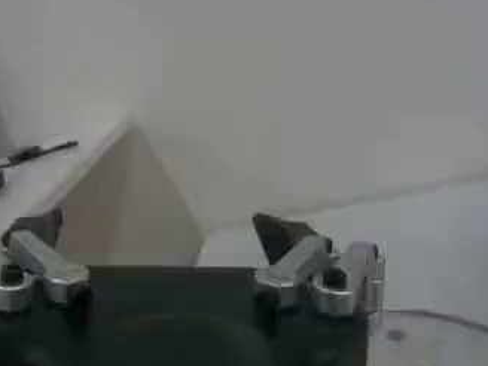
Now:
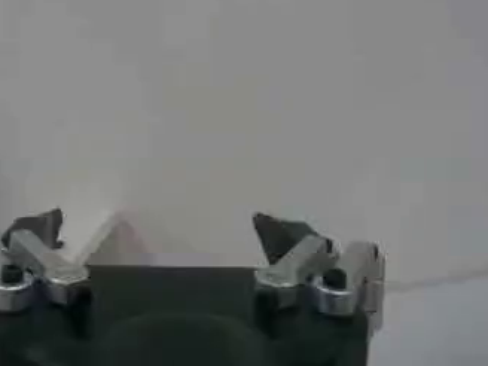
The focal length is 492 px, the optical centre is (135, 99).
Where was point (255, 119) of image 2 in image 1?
[270, 24]
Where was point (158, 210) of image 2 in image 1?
[170, 116]
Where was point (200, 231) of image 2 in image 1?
[211, 137]
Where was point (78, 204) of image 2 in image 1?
[91, 111]
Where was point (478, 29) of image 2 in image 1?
out of view
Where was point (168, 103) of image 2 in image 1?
[183, 8]
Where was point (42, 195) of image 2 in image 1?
[56, 103]
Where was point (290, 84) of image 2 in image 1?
out of view
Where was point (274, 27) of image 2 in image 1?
out of view
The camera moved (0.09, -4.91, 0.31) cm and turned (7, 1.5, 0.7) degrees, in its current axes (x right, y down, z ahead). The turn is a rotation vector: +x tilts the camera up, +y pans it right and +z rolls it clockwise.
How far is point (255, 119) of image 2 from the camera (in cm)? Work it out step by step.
In image 1: (270, 24)
Lens distortion: small
Without the rotation = (270, 24) rotated by (-7, -1.5, -0.7) degrees = (254, 83)
Parallax in y = 83 - 119 = -36 px
Pixels from centre = 83 - 99 = -16 px
Depth = (focal length * move down - pixels from centre * move ahead) / parallax = (492 * (-4.91) - (-16) * 0.31) / (-36) = (-2415.72 - (-4.96)) / (-36) = -2410.76 / (-36) = 67.0 cm
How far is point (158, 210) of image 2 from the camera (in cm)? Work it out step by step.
In image 1: (170, 116)
Lens distortion: small
Without the rotation = (170, 116) rotated by (-7, -1.5, -0.7) degrees = (158, 176)
Parallax in y = 176 - 210 = -34 px
Pixels from centre = 176 - 99 = 77 px
Depth = (focal length * move down - pixels from centre * move ahead) / parallax = (492 * (-4.91) - 77 * 0.31) / (-34) = (-2415.72 - 23.87) / (-34) = -2439.59 / (-34) = 71.8 cm
